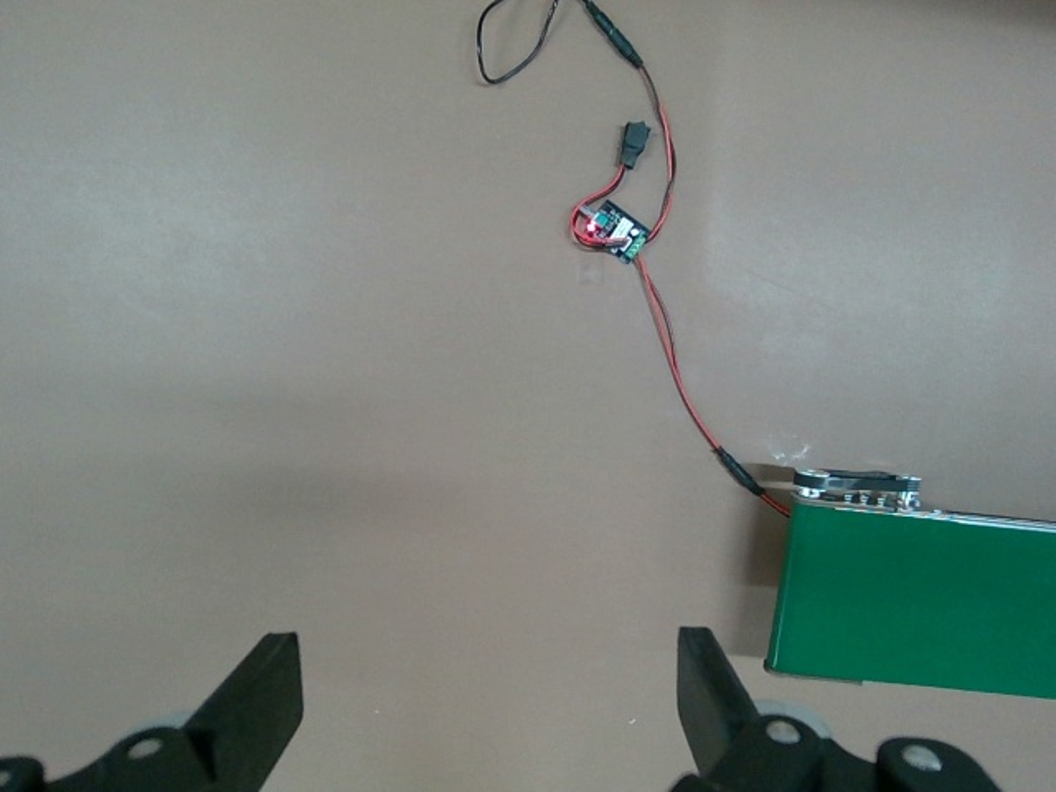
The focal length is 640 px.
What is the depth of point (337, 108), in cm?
55.6
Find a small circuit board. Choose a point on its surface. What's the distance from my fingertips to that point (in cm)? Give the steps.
Where the fingertips would meet: pixel (493, 644), depth ≈ 16.4 cm
Small circuit board: pixel (611, 223), depth ≈ 55.9 cm
Forward = object depth - fingertip depth = 55.9 - 16.4 = 39.5 cm
Right of the fingertips ≈ 7.9 cm
Down from the fingertips ≈ -21.9 cm
Straight-line distance = √(forward² + right² + down²) = √(39.5² + 7.9² + (-21.9)²) = 45.9 cm
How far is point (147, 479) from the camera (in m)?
0.59
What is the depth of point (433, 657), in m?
0.61
